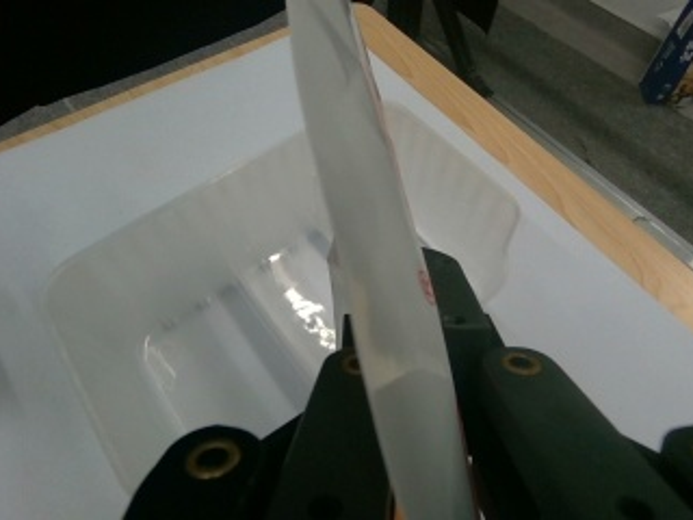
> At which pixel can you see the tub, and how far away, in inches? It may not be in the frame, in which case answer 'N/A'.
(107, 315), 11.2 inches
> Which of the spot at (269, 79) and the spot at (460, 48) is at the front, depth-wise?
spot at (269, 79)
